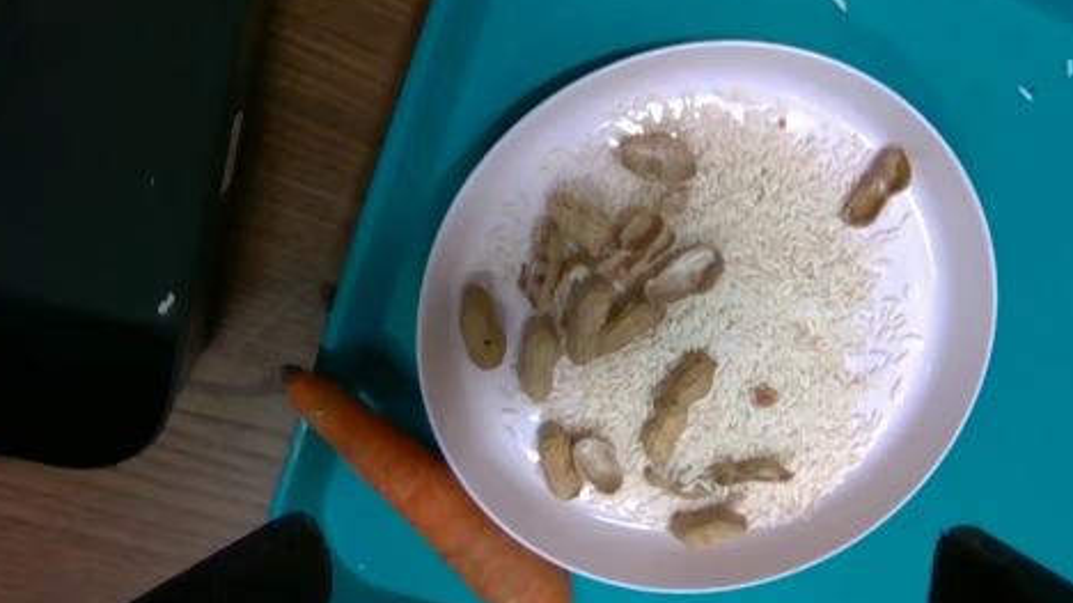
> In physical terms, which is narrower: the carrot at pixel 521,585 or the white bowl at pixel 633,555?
the carrot
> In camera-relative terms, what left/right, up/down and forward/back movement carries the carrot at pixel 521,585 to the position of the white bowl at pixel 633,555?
37 millimeters right, 4 millimeters up, 18 millimeters forward
